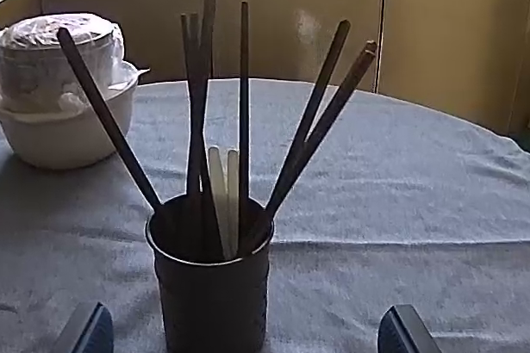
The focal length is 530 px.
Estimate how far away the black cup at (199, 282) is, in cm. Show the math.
True size ≈ 7.0 cm
Edge pixels: (157, 279), (267, 288)
Apparent size = √((267 - 157)² + (288 - 279)²) = 110 px
Distance from the camera = focal length × true size / apparent size = 530 × 7.0 / 110 = 33.7 cm
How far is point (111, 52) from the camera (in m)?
0.568
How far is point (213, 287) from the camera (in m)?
0.311
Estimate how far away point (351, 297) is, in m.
0.414
